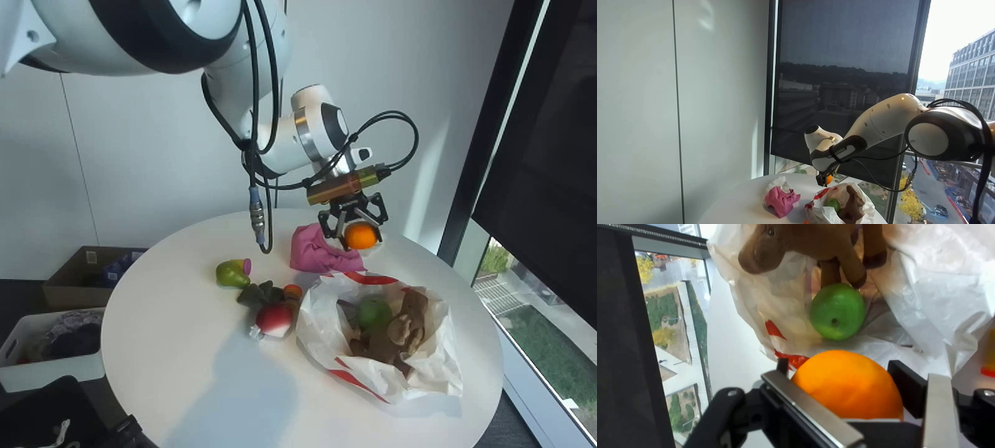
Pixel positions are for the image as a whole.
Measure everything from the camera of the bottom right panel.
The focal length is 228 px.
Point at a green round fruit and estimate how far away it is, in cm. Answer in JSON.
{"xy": [838, 313], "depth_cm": 29.6}
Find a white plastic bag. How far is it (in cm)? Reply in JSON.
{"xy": [932, 296], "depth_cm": 24.9}
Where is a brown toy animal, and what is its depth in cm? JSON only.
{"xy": [808, 242], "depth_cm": 24.8}
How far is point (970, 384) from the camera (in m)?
0.311
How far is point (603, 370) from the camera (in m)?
0.821
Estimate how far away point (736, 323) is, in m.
0.478
